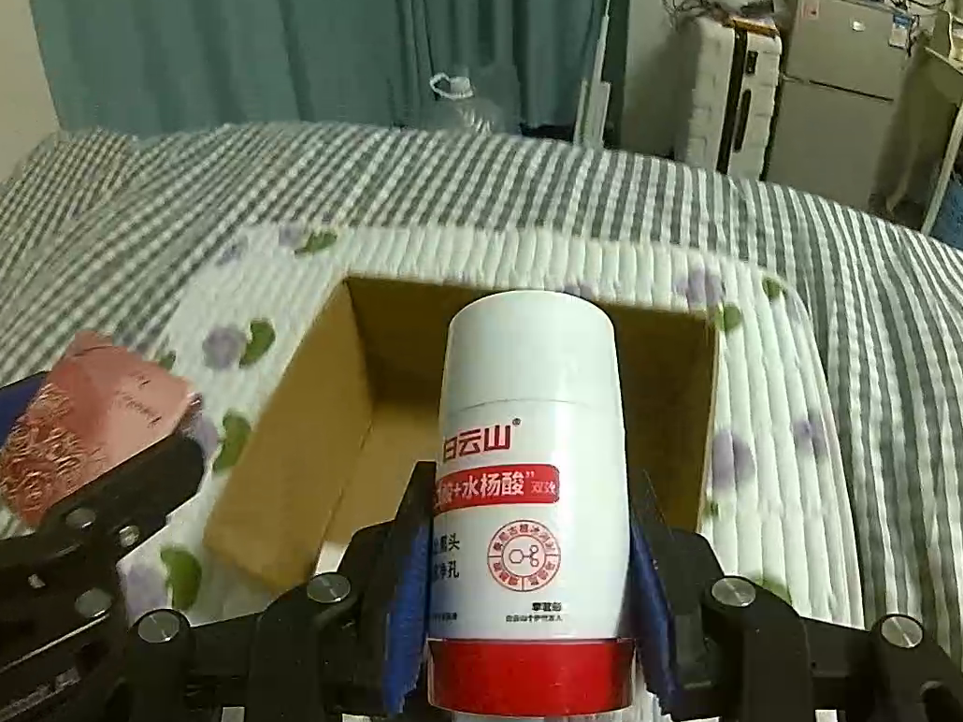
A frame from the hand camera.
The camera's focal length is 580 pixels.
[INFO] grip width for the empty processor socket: no empty processor socket visible
